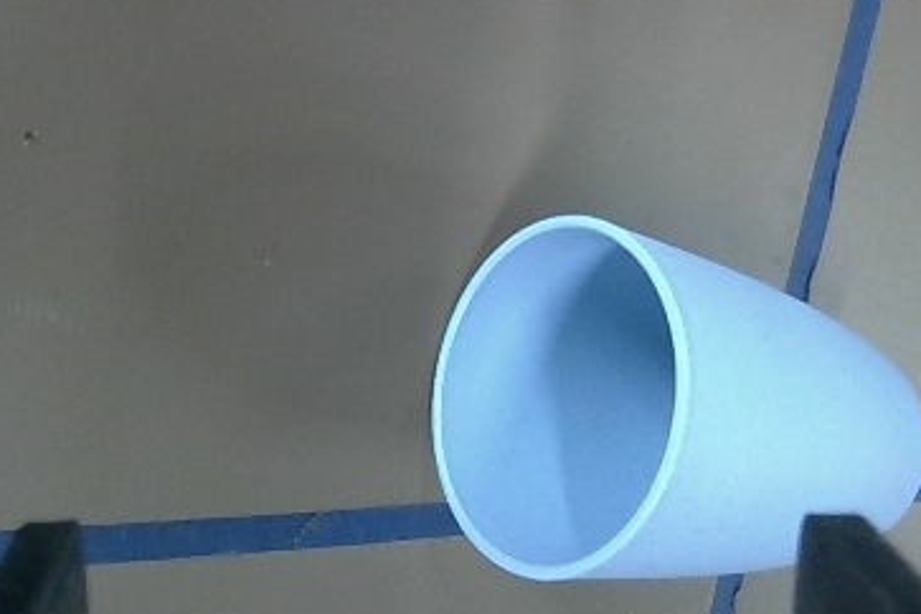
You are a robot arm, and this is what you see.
Question: Is the pale blue-white cup more than 10 centimetres wide, edge to edge?
Answer: no

Question: Guess how far the pale blue-white cup is from the lens. A rough figure will do.
Answer: 30 centimetres

Question: What is the real-world size of the pale blue-white cup at its longest? A rough figure will do.
Answer: 11 centimetres

